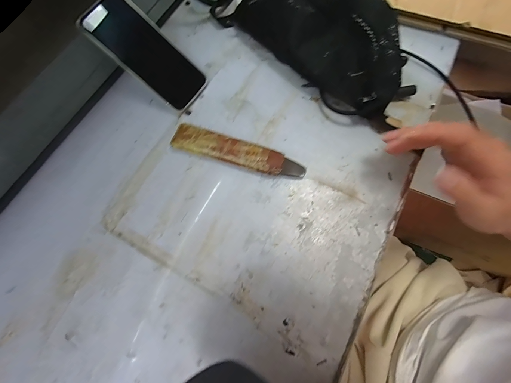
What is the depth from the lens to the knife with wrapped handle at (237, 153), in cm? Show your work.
Edges: (174, 133), (305, 171)
Real size parallel to the image plane: about 18.9 cm
Size in pixels = sqrt((305 - 174)^2 + (171 - 133)^2) = 136 px
Focal length: about 250 px
Depth = focal length * real size / size in pixels = 250 * 18.9 / 136 = 34.7 cm
